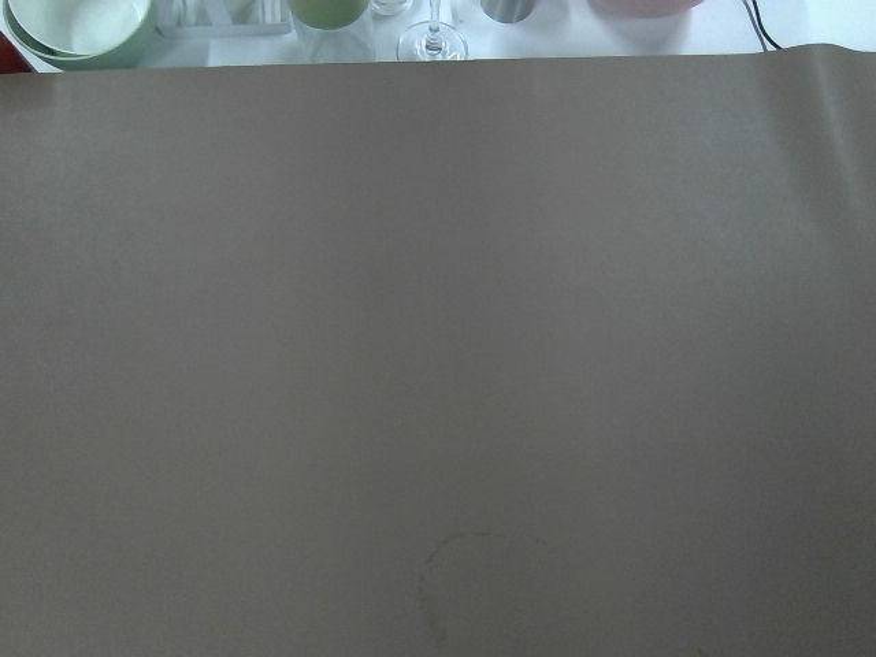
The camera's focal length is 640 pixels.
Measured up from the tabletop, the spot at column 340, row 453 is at 0.0 centimetres.
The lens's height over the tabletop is 44.3 centimetres.
